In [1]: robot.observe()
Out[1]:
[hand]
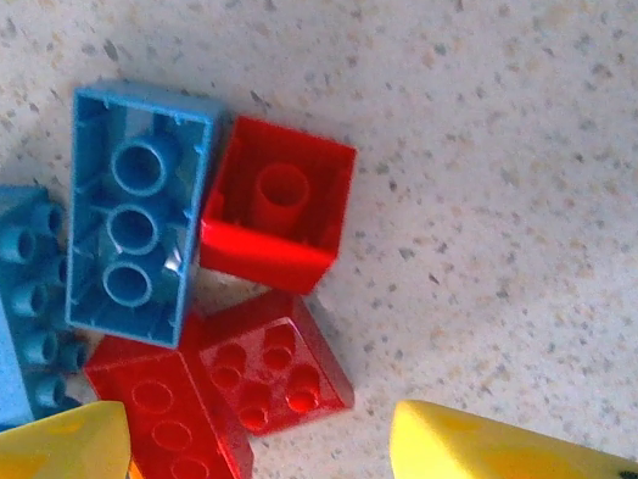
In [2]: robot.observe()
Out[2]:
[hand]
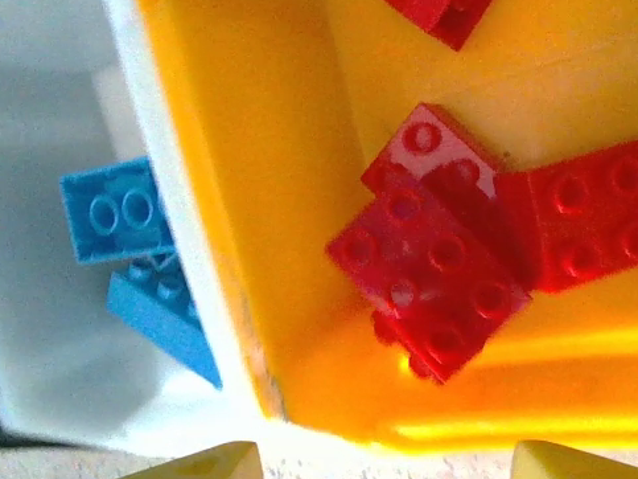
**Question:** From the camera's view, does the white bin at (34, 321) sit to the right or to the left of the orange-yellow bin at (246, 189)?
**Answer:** left

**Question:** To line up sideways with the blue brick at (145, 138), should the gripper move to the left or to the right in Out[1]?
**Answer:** left

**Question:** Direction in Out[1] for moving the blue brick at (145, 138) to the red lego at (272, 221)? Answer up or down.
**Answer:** down

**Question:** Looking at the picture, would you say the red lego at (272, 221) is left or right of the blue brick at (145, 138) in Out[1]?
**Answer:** right

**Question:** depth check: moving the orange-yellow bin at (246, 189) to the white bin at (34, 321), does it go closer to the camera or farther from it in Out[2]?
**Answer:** farther

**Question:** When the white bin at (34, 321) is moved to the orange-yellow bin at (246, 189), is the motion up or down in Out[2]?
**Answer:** up

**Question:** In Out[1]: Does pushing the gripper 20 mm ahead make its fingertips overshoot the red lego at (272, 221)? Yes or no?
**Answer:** No

